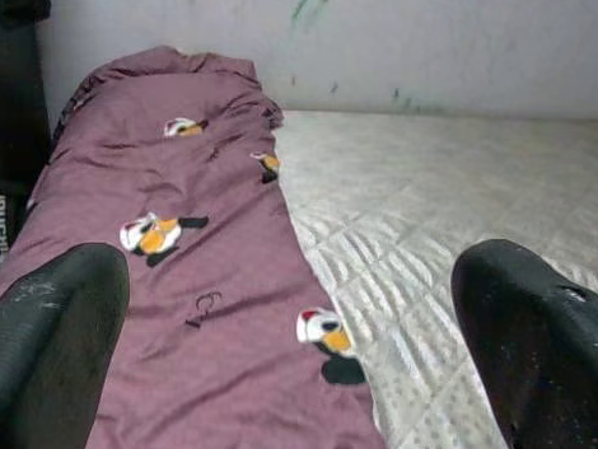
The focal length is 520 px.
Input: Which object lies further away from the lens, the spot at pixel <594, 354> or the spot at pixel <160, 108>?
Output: spot at pixel <160, 108>
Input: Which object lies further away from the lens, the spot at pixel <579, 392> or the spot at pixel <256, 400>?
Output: spot at pixel <256, 400>
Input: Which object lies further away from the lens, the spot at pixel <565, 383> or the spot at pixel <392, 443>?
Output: spot at pixel <392, 443>
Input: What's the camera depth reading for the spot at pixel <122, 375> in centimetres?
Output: 50.7
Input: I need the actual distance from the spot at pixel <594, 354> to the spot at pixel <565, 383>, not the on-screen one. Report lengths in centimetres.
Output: 0.7
